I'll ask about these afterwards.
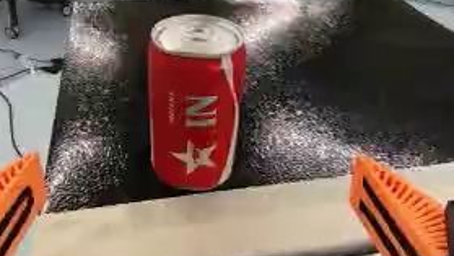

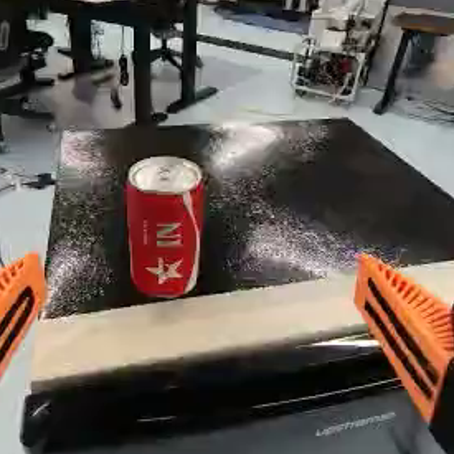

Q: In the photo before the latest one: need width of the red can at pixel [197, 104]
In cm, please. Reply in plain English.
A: The red can at pixel [197, 104] is approximately 5 cm in width.
